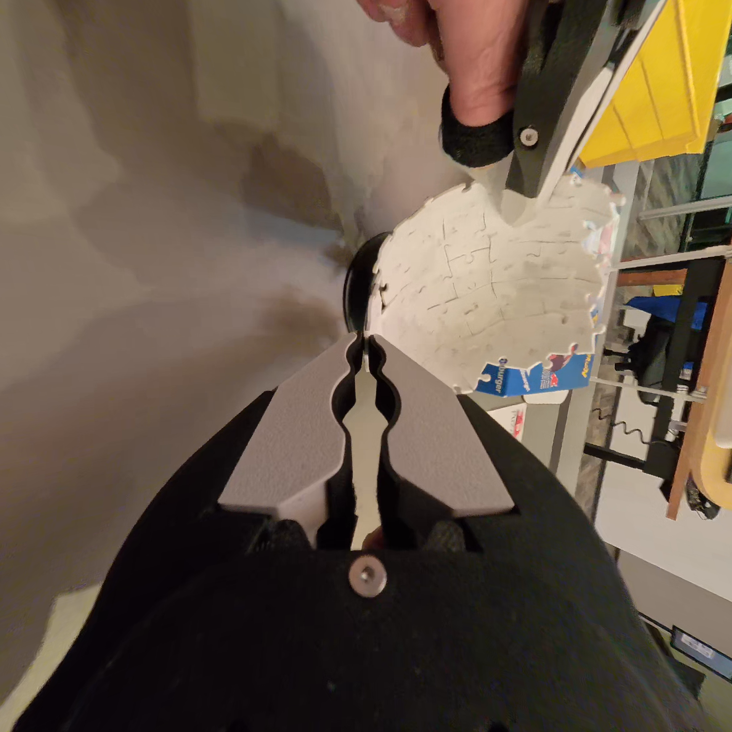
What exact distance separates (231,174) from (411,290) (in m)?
0.104

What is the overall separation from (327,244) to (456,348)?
0.102 meters

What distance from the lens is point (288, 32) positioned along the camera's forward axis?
142 mm

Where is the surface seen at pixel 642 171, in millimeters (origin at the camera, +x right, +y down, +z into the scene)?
(2708, -1899, 3003)

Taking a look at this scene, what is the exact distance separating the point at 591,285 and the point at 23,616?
0.950 ft

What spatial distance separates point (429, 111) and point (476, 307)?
137 mm

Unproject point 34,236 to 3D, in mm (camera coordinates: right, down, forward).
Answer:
(-110, -43, 102)

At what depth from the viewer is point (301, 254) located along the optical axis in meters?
0.163

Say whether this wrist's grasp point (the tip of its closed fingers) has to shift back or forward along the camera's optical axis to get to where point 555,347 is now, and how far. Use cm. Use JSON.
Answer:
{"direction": "forward", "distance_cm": 3.1}

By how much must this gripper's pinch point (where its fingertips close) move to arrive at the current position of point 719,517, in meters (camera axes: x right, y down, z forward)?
(3.546, 1.539, 2.928)

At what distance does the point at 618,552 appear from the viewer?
3.958 m

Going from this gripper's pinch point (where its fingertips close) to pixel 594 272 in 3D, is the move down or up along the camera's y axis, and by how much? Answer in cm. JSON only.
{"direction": "up", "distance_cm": 3.6}

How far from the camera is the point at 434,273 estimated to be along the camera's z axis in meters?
0.180

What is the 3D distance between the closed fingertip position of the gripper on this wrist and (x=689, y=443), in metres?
1.698

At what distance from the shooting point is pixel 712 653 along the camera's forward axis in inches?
77.56

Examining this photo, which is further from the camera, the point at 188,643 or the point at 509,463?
the point at 509,463

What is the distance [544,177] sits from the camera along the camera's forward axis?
121 millimetres

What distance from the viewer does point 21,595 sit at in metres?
0.112

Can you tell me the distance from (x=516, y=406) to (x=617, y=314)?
368.4 centimetres

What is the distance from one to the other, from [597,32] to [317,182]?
4.81 inches

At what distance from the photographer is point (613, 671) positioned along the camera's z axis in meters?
0.041

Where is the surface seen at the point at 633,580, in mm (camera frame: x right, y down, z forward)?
(3308, 2649, 3794)

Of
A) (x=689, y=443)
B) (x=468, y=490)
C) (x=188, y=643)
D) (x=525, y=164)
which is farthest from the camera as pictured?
(x=689, y=443)

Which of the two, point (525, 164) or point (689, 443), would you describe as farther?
point (689, 443)

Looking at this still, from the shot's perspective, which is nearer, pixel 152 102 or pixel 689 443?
pixel 152 102

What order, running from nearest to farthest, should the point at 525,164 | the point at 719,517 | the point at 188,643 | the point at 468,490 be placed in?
the point at 188,643
the point at 468,490
the point at 525,164
the point at 719,517

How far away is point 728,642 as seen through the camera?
3270 millimetres
